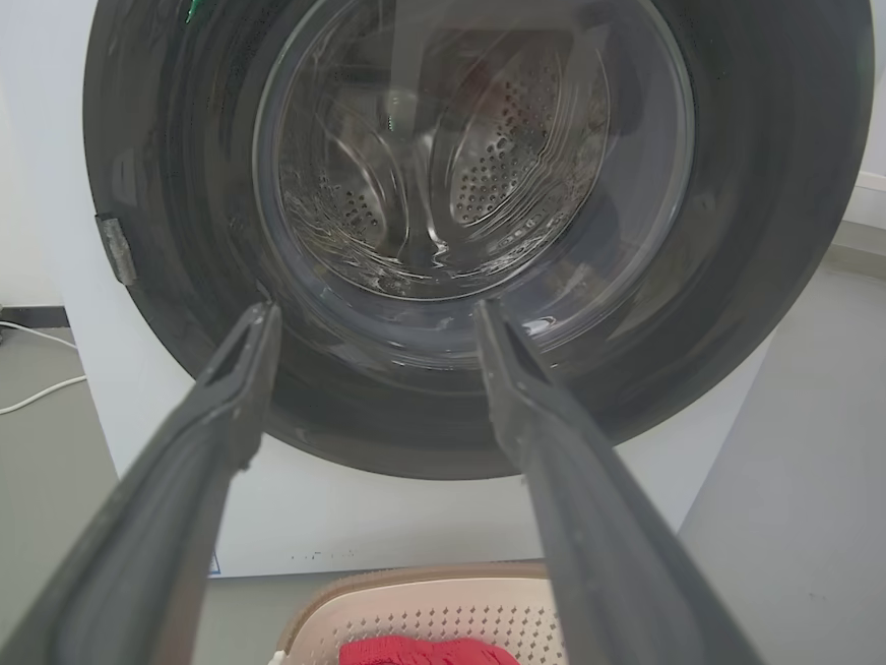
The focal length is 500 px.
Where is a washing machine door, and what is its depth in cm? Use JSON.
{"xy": [167, 189], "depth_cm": 31.8}
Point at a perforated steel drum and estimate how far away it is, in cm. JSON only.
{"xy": [492, 159], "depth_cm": 40.2}
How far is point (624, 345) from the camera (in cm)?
39.0
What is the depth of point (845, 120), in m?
0.294
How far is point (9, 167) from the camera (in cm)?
88.2
